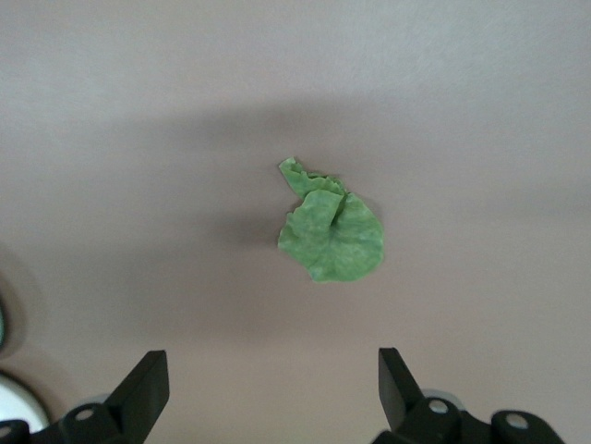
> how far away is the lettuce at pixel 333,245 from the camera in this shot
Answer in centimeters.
37.4 cm
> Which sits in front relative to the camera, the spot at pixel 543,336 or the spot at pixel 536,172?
The spot at pixel 536,172
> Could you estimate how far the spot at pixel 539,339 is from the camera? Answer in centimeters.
39.3 cm
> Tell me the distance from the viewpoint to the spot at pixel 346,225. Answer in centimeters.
36.5 cm
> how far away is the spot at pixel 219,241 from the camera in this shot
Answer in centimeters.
39.6 cm
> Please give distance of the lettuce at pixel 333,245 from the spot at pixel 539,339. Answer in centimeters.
25.5 cm
